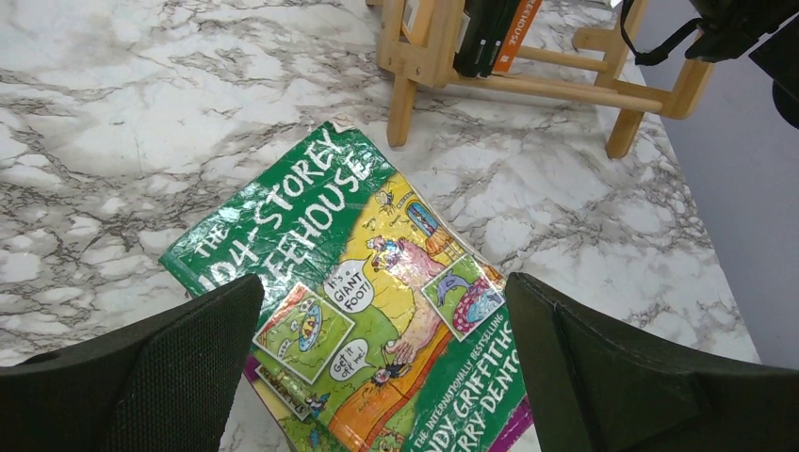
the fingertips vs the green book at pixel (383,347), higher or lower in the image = higher
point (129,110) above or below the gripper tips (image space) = above
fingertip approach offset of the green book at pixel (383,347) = 1.3 centimetres
